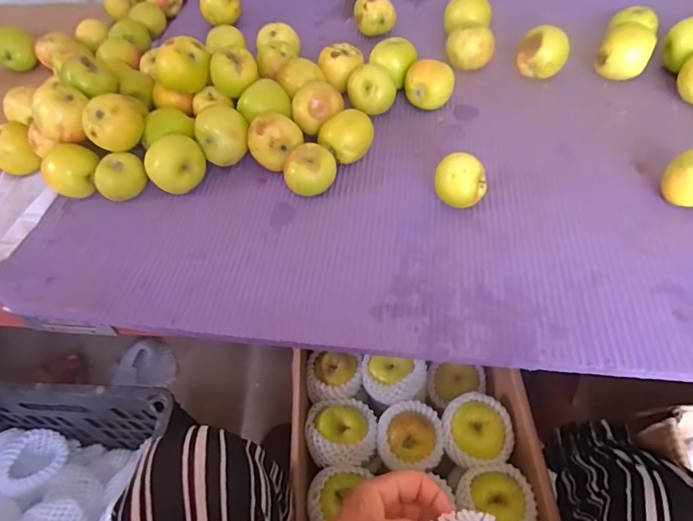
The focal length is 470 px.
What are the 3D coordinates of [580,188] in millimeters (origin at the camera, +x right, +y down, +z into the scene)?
(253, -78, 506)

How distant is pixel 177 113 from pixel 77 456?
504 mm

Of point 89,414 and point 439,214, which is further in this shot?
point 89,414

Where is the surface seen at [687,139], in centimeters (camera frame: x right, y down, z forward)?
(38.6, -13.7, 53.0)

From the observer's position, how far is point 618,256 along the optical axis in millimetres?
454

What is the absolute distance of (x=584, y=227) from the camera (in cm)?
47.7

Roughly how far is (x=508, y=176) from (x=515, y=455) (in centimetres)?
32.0

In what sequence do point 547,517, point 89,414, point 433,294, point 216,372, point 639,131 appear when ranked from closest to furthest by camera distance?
point 433,294 → point 547,517 → point 639,131 → point 89,414 → point 216,372

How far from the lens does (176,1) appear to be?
0.789 m

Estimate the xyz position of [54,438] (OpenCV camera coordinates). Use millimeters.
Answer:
(-410, 250, 659)

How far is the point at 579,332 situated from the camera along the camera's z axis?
0.412 m

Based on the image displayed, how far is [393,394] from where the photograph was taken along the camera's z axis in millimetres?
580

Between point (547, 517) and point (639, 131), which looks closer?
point (547, 517)

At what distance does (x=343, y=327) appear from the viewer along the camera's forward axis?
430 mm

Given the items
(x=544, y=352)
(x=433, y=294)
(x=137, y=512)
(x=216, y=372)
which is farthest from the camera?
(x=216, y=372)

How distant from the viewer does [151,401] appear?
54.0 centimetres

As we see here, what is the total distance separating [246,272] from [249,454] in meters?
0.174

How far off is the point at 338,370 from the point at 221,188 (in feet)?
0.887

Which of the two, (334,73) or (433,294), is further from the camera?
(334,73)

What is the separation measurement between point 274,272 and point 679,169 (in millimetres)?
411

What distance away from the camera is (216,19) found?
28.66 inches

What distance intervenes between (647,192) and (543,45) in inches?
8.89

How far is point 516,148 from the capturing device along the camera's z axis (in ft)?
1.807
